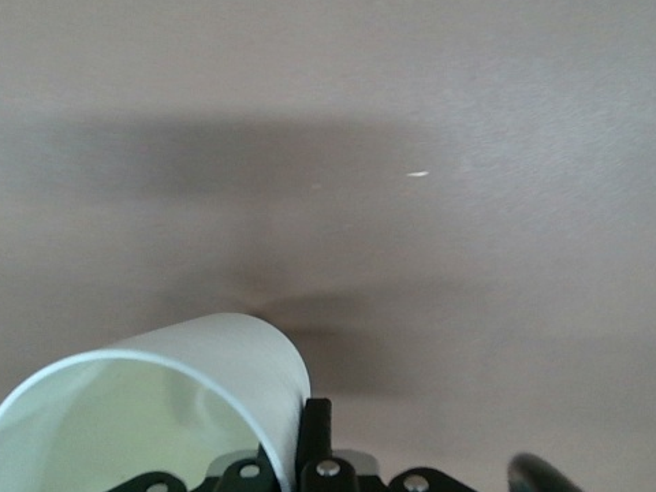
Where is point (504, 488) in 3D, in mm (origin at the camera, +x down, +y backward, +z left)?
(99, -217, -73)

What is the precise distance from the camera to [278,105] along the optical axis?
20.0 cm

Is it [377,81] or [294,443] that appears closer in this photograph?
[294,443]

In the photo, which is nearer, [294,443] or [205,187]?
[294,443]

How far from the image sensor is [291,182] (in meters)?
0.204

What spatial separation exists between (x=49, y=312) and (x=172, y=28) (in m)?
0.127

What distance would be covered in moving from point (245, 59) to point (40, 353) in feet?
0.494

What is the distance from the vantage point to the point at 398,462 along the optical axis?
0.219 m

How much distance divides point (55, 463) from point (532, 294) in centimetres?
16.8

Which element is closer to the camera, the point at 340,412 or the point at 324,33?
the point at 324,33

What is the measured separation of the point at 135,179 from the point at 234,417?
3.94 inches

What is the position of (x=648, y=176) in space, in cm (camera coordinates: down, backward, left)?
(-2.5, -19.1, -11.8)

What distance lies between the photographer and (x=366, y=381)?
0.705 ft

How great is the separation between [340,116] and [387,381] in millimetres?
106

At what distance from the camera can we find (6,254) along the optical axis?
221 mm

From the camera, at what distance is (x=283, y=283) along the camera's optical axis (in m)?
0.211

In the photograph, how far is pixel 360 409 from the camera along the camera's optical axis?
0.217 metres

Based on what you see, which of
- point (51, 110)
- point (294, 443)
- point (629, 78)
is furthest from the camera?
point (51, 110)

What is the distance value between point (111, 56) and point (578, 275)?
19.8 cm

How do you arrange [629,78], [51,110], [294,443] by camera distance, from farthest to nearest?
[51,110] > [629,78] > [294,443]

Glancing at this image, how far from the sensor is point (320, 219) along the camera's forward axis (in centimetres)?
20.6

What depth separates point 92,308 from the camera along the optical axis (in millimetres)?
221

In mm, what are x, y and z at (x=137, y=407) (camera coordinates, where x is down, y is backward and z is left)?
(54, -179, 64)
